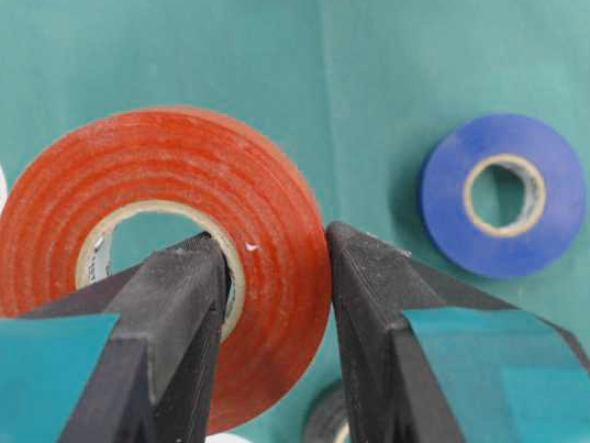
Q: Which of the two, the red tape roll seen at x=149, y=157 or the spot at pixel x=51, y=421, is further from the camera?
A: It's the red tape roll seen at x=149, y=157.
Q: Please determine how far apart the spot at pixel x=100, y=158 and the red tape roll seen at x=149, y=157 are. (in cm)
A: Around 1.0 centimeters, point to point.
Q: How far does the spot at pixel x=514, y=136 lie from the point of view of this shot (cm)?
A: The spot at pixel x=514, y=136 sits about 32.8 centimeters away.
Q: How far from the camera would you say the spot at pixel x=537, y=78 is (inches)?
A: I'd say 13.6 inches.
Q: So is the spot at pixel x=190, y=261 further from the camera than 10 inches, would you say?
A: No.
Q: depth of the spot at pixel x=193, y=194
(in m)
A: The camera is 0.139 meters from the spot at pixel x=193, y=194.
